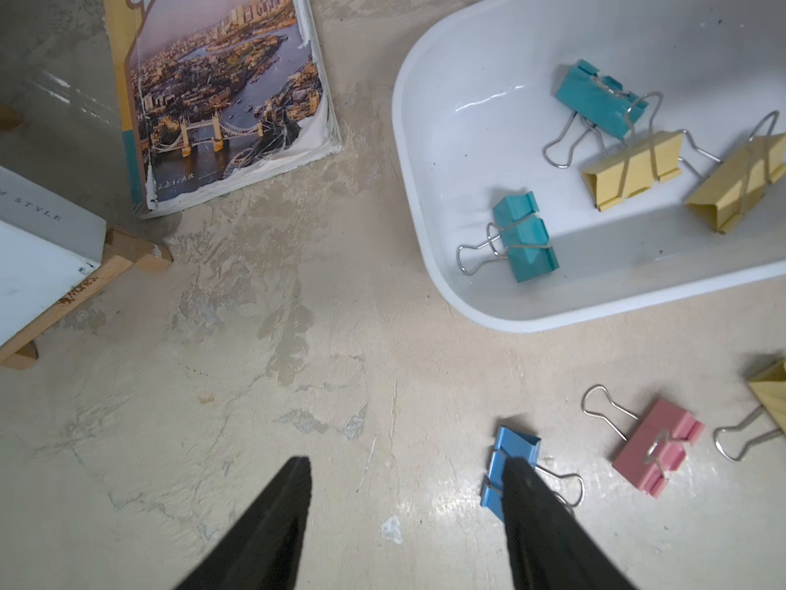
Find the offset of the white box seen at (26, 240) from the fingertip point, expressed in the gripper frame. Report lengths in cm.
left 20.5, up 2.9, forward 10.6
how far sideways is the blue binder clip seen at (514, 443) from the tool tip
Report lengths in cm.
right 6.5
How much more forward travel do the fingers need to be level with the blue binder clip seen at (514, 443), in cm? Just the number.
7.9
distance left right from fingers to the yellow clip seen at (730, 191), in cm?
right 18.0
